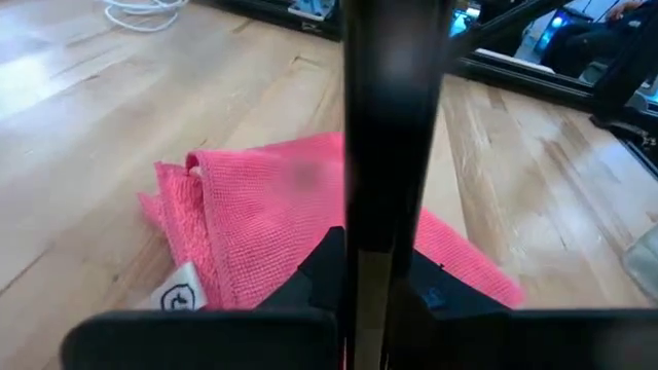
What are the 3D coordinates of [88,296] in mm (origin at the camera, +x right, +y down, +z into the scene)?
(-105, 47, 142)

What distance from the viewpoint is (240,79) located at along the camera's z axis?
1.036ft

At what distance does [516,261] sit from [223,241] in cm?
18.0

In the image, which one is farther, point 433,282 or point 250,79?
point 250,79

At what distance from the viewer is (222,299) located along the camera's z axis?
137 mm

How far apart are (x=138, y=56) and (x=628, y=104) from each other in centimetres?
57.9

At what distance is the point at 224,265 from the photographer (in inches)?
5.68

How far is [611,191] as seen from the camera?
11.92 inches

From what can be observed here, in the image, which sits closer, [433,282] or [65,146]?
[433,282]

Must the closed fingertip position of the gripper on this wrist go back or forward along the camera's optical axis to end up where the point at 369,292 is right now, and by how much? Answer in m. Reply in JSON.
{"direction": "back", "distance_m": 0.036}

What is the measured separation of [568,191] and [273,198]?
261mm

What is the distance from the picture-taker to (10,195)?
6.74 inches

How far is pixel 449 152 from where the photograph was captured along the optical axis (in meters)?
0.297

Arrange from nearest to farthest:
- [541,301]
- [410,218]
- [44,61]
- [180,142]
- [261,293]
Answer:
1. [410,218]
2. [261,293]
3. [541,301]
4. [180,142]
5. [44,61]

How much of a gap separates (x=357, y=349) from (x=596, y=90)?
0.522m

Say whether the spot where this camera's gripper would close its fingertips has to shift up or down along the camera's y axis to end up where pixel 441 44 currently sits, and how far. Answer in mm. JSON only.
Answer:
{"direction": "up", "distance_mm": 41}

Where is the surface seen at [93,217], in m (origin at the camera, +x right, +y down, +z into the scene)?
(-0.124, 0.015, 0.172)

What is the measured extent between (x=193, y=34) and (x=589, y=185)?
1.422 feet

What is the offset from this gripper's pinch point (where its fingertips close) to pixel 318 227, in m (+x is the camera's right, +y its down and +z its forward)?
(-0.017, 0.002, 0.068)

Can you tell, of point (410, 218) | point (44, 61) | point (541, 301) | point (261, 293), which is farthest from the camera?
point (44, 61)

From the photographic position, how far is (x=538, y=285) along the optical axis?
0.660ft

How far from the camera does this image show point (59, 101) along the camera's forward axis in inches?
9.30

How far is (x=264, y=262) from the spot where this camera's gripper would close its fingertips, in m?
0.061

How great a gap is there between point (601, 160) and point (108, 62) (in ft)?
1.613

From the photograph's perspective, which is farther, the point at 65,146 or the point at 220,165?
the point at 65,146

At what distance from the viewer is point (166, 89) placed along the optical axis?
0.276 meters

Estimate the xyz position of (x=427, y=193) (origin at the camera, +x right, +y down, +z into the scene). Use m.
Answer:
(0.070, 0.004, 0.246)
